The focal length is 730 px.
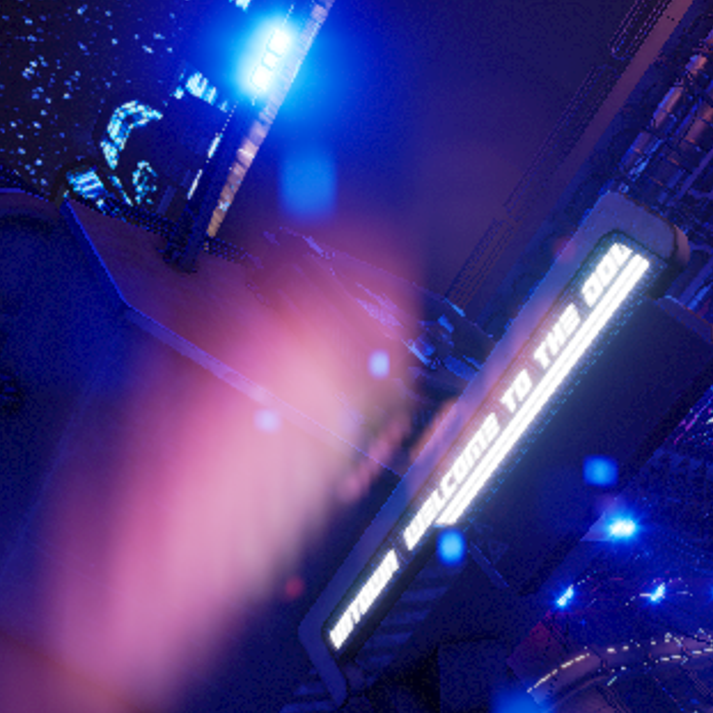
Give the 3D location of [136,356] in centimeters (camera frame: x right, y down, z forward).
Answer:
(-246, 6, 862)

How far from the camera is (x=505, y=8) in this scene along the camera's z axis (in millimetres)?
76721

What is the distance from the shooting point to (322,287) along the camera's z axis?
1037 centimetres

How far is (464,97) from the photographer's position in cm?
7563

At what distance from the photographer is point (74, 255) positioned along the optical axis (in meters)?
9.83

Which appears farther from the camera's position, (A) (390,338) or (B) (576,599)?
(B) (576,599)

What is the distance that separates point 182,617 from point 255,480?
7.51 feet

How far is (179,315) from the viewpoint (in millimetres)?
8974

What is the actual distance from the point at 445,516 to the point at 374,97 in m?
74.4

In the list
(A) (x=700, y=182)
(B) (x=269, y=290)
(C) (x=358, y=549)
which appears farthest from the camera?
(A) (x=700, y=182)

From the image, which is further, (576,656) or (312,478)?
(576,656)

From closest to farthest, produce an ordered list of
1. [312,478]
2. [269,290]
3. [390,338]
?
[312,478] < [390,338] < [269,290]

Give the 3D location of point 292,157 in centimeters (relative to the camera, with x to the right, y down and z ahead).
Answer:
(-628, -2018, 8041)

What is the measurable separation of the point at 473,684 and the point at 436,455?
4918mm

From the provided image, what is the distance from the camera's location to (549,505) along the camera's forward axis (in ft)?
18.8

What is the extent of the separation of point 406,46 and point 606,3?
24756mm

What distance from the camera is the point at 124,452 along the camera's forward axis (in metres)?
8.94

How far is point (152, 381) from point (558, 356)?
4784 mm

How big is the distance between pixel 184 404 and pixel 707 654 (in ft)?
147

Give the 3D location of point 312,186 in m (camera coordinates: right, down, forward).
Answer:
(-4.09, -16.89, 78.89)

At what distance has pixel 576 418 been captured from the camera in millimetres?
5739

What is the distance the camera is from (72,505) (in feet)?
30.3

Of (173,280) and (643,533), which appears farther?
(643,533)
